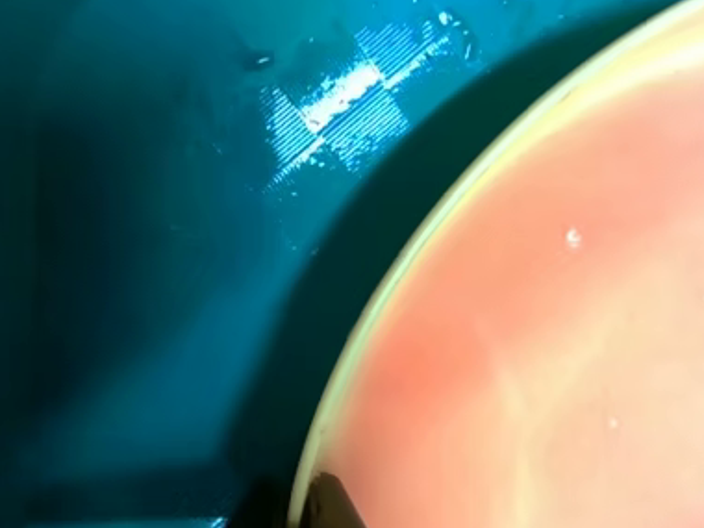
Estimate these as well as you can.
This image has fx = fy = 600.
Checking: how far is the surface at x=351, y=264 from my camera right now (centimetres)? 9.4cm
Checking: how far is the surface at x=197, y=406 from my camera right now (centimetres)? 9.2cm
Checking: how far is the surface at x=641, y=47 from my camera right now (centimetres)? 9.8cm
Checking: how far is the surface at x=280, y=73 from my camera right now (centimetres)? 8.7cm
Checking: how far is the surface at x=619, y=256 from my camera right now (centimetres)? 10.3cm
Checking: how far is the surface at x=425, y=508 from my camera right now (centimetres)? 10.1cm
